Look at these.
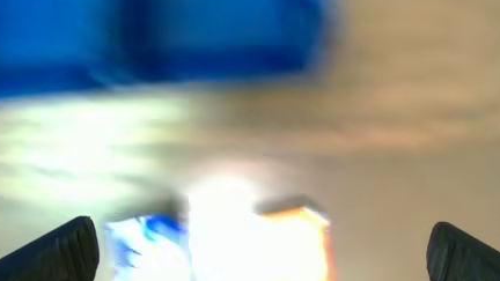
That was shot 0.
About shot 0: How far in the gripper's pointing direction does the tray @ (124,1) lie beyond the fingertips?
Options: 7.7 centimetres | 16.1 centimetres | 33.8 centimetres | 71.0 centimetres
16.1 centimetres
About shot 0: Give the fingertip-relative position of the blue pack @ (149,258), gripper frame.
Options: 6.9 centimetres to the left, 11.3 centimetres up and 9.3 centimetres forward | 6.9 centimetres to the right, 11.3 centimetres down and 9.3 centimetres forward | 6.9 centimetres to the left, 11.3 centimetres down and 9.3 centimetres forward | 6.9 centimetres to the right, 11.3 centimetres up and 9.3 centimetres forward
6.9 centimetres to the left, 11.3 centimetres down and 9.3 centimetres forward
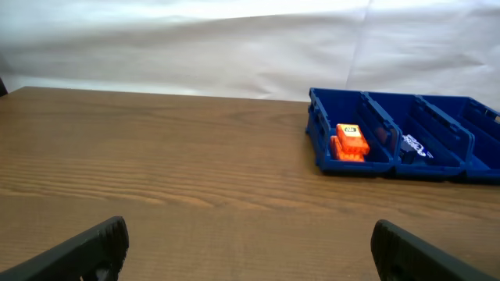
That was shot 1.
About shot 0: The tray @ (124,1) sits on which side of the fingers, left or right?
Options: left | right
left
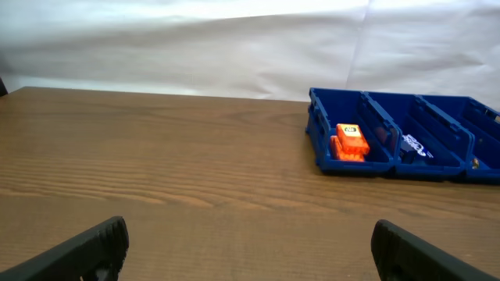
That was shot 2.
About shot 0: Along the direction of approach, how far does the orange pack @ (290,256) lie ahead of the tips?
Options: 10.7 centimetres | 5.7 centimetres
10.7 centimetres
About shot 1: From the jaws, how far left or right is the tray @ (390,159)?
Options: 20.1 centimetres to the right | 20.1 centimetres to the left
20.1 centimetres to the right
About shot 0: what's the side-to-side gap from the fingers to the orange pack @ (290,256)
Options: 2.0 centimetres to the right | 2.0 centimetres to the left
2.0 centimetres to the right
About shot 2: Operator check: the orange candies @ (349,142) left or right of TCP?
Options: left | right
right
